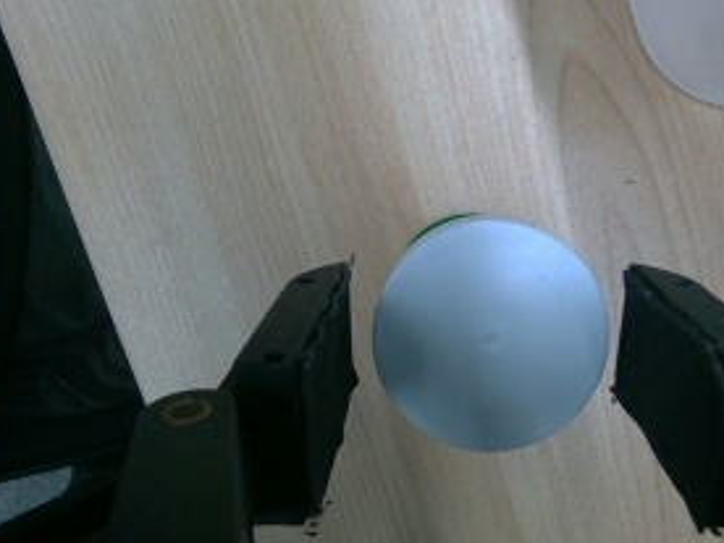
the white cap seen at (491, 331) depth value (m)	0.092
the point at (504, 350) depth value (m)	0.092
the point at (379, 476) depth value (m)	0.156
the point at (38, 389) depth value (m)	0.276
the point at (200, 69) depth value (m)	0.149
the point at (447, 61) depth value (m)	0.140
